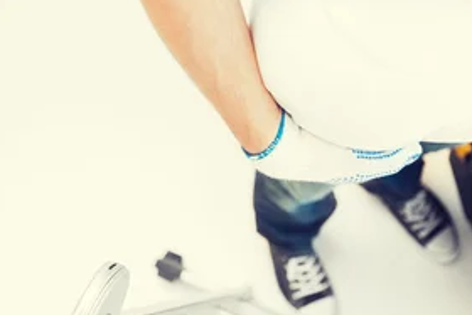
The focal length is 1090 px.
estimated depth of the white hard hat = 42.9 inches.
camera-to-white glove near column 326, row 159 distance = 48.2 inches.
